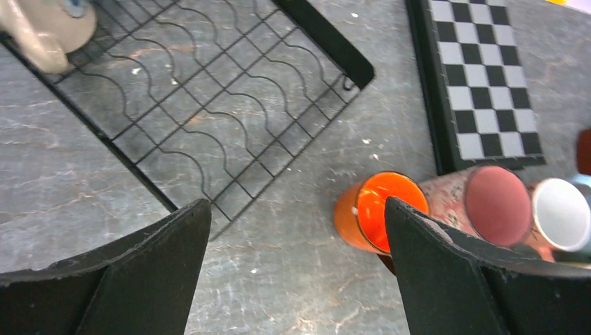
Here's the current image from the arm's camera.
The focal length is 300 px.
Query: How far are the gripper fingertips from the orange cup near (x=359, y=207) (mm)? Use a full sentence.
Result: The orange cup near (x=359, y=207) is located 184 millimeters from the end effector's fingertips.
